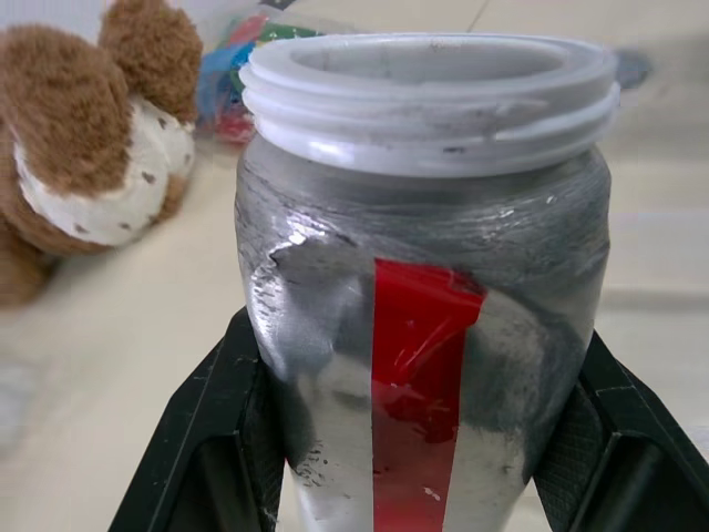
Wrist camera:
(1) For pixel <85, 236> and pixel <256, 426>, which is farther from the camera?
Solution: pixel <85, 236>
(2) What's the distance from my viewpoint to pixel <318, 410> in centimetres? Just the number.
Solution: 6.3
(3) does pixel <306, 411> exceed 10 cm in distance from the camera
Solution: nope
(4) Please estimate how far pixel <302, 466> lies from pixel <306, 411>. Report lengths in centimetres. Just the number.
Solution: 1.4
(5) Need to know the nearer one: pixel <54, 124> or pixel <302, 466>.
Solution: pixel <302, 466>
